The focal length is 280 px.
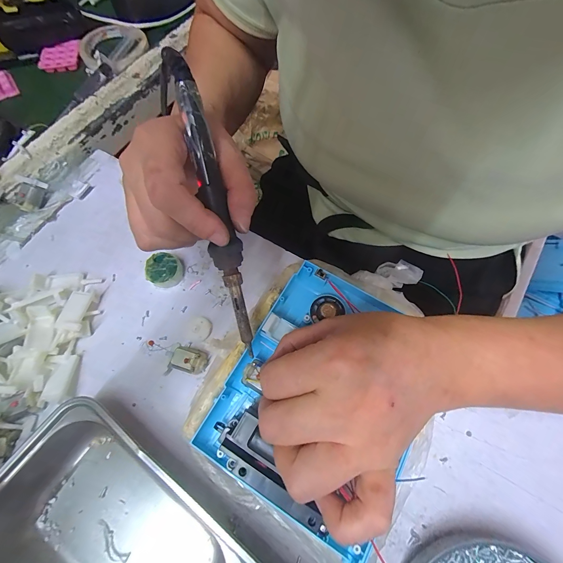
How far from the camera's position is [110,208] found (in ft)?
1.036

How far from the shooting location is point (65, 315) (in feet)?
0.818

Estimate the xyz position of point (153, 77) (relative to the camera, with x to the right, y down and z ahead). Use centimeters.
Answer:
(-17.4, -27.6, 38.3)

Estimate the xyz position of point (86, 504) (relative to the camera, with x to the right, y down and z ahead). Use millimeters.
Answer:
(-147, 168, 213)

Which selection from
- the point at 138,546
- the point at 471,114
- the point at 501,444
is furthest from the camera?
the point at 501,444

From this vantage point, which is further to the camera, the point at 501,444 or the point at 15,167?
the point at 15,167

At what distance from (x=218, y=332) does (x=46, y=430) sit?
0.449 ft

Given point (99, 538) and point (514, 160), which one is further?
point (99, 538)

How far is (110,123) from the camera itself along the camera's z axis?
0.359 m

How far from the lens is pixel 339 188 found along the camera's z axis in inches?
10.22

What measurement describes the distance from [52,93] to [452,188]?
0.515 m

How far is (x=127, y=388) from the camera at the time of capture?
247mm

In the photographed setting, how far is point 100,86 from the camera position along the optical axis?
14.63 inches

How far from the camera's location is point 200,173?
0.587 feet

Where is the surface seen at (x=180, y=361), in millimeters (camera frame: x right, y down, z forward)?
(-86, 69, 242)

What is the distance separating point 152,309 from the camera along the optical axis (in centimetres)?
27.3

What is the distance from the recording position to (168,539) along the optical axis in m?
0.206

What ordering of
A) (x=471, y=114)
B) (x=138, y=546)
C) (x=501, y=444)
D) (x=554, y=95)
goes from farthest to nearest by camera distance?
(x=501, y=444) → (x=138, y=546) → (x=471, y=114) → (x=554, y=95)

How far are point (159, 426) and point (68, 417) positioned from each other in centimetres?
6.6

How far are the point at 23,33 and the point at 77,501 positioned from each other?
58.4cm

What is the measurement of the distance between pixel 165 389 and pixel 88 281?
13.4 centimetres

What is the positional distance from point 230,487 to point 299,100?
29.1 cm

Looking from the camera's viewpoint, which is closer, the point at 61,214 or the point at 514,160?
the point at 514,160
